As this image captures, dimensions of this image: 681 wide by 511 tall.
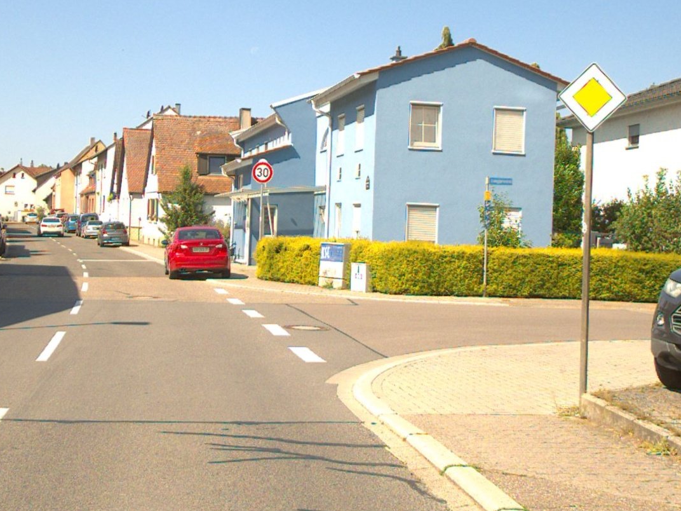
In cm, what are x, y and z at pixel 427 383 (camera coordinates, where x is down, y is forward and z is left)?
(122, 1044, -87)

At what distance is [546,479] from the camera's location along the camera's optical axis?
6.57m

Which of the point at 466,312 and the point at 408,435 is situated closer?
the point at 408,435

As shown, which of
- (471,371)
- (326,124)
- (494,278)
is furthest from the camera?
(326,124)

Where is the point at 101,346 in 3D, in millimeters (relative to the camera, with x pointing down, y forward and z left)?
(1117, 12995, 3057)

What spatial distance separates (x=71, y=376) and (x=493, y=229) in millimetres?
19814

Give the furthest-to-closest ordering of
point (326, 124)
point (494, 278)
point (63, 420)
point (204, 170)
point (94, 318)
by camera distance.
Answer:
point (204, 170) > point (326, 124) > point (494, 278) > point (94, 318) > point (63, 420)

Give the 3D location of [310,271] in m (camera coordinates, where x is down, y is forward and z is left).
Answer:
(0.41, 26.88, 0.80)

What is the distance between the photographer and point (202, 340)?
46.0ft

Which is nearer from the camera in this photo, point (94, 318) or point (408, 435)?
point (408, 435)

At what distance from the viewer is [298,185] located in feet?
130

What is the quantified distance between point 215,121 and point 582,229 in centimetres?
2955

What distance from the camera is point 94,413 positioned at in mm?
8367

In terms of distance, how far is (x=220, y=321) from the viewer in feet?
54.7

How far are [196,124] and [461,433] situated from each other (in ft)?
186

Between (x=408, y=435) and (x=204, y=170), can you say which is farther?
(x=204, y=170)

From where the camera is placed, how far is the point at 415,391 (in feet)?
32.5

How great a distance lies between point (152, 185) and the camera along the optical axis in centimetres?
6383

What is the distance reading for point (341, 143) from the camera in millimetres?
33883

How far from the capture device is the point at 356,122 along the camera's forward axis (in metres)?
31.6

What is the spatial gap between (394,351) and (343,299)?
364 inches

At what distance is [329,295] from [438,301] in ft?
8.28

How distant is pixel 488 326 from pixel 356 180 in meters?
14.1
